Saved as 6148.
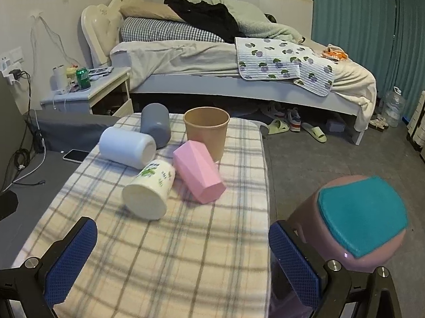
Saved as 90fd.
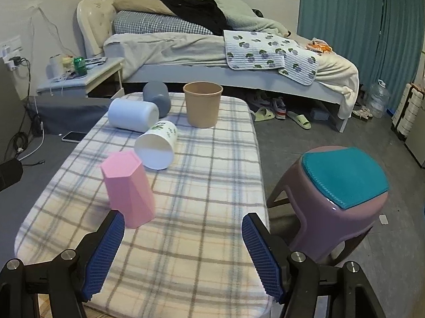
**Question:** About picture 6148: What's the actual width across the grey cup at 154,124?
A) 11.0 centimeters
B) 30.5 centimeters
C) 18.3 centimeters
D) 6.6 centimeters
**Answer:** D

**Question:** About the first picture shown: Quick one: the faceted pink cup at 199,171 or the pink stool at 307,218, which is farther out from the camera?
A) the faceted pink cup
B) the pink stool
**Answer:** B

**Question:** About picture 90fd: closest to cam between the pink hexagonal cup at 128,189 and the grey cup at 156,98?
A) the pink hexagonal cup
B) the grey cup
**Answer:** A

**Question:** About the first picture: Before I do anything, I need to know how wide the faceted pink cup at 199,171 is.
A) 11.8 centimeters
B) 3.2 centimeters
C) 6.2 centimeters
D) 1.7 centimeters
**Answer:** C

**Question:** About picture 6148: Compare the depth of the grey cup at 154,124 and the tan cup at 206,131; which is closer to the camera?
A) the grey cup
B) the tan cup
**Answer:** B

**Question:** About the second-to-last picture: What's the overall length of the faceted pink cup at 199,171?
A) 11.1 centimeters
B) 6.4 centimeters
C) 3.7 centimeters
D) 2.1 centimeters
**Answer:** A

